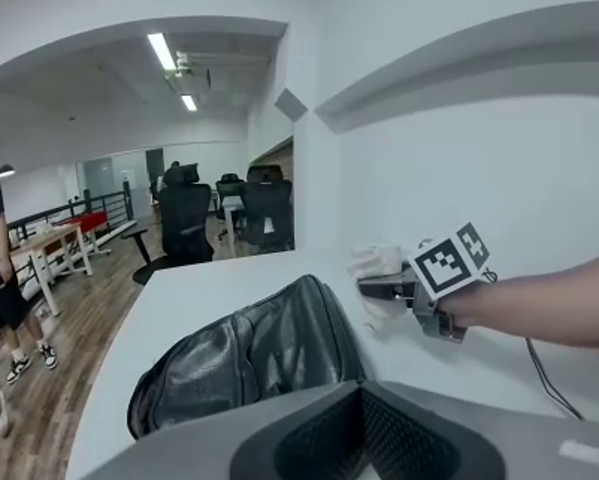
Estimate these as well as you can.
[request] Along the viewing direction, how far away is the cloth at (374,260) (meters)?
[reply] It's about 0.326 meters away.
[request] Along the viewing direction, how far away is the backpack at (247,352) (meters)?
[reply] It's about 0.291 meters away.
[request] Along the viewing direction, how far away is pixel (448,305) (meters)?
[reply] It's about 0.232 meters away.
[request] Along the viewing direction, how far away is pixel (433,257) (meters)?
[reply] It's about 0.226 meters away.
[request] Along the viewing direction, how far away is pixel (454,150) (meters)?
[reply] It's about 0.633 meters away.
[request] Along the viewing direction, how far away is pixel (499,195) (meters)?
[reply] It's about 0.490 meters away.
